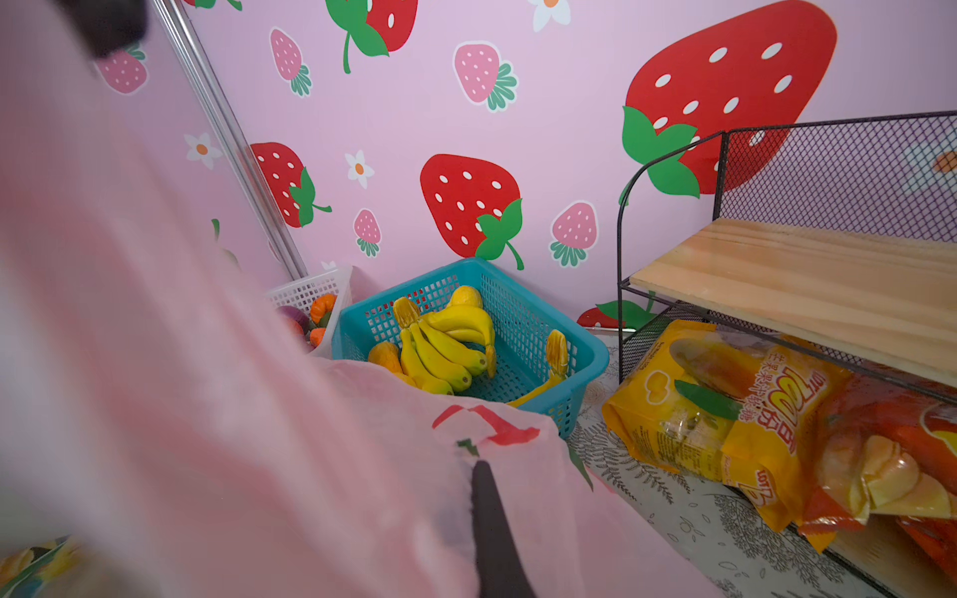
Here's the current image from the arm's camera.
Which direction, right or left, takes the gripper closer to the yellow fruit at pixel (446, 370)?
left
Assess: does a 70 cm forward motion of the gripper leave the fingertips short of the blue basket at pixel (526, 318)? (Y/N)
N
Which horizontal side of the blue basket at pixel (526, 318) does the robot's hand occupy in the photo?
left
